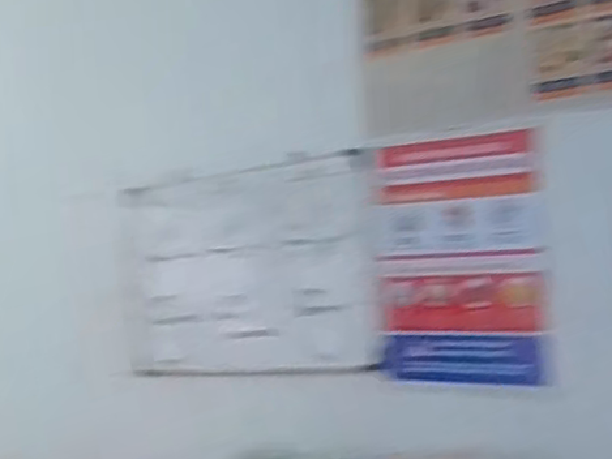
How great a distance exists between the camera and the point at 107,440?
1.774 meters

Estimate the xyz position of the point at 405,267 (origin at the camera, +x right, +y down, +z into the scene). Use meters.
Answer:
(0.167, 0.065, 1.409)

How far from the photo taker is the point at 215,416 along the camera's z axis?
164.3 cm

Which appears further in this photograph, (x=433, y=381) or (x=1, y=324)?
(x=1, y=324)

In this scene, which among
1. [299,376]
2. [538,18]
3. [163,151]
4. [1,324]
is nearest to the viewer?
[538,18]

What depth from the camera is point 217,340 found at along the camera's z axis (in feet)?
5.378

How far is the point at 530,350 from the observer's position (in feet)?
4.039

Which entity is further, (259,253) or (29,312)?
(29,312)

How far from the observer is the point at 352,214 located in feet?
4.815

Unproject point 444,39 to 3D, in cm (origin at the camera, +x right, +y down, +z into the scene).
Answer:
(23.0, -31.5, 138.6)

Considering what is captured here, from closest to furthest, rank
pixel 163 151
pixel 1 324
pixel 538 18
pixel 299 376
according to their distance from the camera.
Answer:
1. pixel 538 18
2. pixel 299 376
3. pixel 163 151
4. pixel 1 324

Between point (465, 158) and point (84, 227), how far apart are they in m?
0.865

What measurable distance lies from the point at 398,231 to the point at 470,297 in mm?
170

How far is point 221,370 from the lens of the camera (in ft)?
5.365

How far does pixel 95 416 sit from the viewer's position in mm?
1785

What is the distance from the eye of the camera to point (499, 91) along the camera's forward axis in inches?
52.38

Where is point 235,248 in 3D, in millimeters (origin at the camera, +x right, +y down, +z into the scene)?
(-135, 36, 1614)

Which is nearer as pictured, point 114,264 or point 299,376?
point 299,376

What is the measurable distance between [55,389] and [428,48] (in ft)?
3.537

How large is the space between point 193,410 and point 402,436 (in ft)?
1.454

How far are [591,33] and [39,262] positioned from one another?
1.222 meters

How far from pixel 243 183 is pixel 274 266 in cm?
17.5

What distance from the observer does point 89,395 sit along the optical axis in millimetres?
1794
